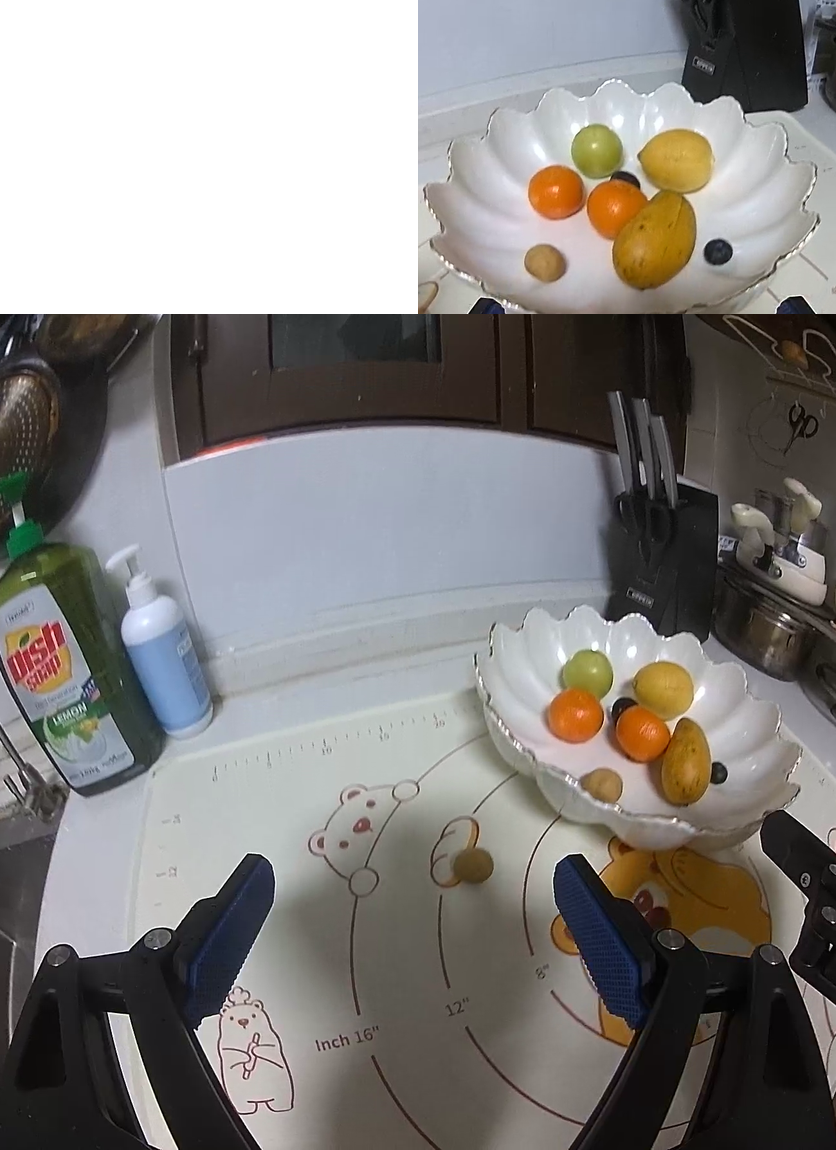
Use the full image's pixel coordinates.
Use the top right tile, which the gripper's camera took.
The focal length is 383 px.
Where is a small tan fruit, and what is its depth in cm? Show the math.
Pixel: (545, 262)
Endpoints: (529, 249), (561, 277)
Apparent size = √((561 − 529)² + (277 − 249)²) = 43 px
Physical size ≈ 2.9 cm
Distance from the camera = focal length × physical size / apparent size = 383 × 2.9 / 43 = 25.8 cm
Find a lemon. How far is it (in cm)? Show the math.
Pixel: (675, 160)
Endpoints: (644, 173), (712, 150)
Apparent size = √((712 − 644)² + (173 − 150)²) = 72 px
Physical size ≈ 6.1 cm
Distance from the camera = focal length × physical size / apparent size = 383 × 6.1 / 72 = 32.4 cm
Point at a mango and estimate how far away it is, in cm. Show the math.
Pixel: (655, 240)
Endpoints: (631, 217), (683, 268)
Apparent size = √((683 − 631)² + (268 − 217)²) = 73 px
Physical size ≈ 4.8 cm
Distance from the camera = focal length × physical size / apparent size = 383 × 4.8 / 73 = 25.2 cm
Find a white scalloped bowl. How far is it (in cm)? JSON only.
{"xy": [487, 166], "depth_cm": 31.7}
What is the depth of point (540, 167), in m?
0.358
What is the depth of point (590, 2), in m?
0.424
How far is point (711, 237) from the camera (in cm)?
29.9
